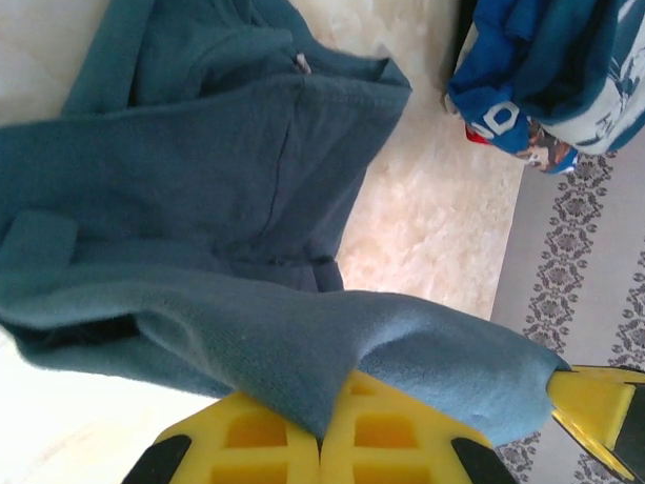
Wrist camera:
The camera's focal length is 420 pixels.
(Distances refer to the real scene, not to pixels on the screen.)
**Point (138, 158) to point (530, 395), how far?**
9.2 inches

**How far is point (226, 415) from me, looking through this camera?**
2.8 inches

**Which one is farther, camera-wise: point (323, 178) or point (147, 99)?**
point (323, 178)

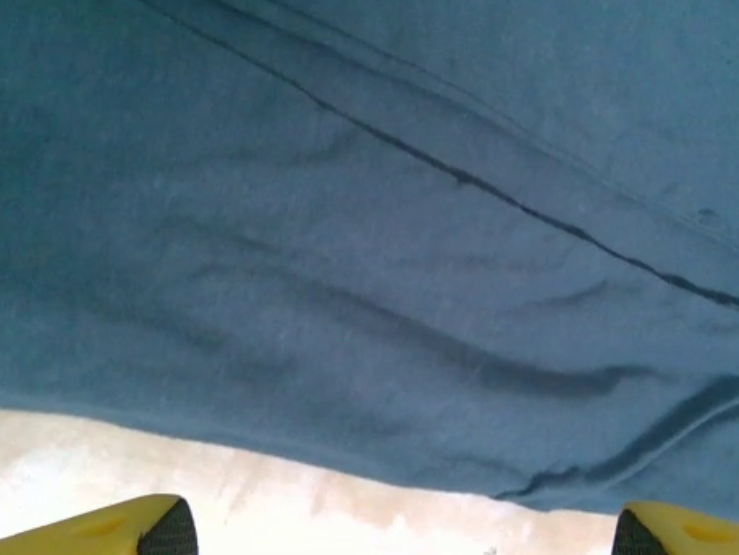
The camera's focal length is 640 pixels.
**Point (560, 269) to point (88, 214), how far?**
5.9 inches

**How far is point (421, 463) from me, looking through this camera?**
8.2 inches

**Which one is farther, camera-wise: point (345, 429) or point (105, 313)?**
point (345, 429)

